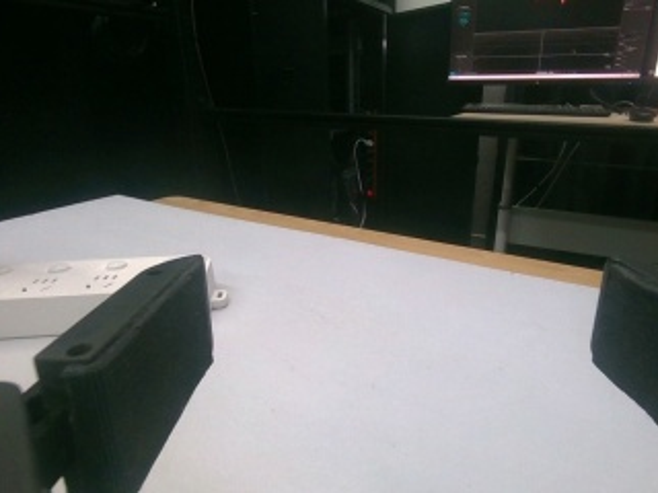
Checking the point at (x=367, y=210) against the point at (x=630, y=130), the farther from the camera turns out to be the point at (x=367, y=210).
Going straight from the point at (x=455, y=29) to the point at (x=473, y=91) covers 0.32 m.
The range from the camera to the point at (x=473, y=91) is 1.84 m.
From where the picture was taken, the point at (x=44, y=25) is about 1.22 m away.
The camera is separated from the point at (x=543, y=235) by 1.71 m.
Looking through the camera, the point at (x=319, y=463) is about 0.21 m away.
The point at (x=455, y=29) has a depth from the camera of 1.59 m.
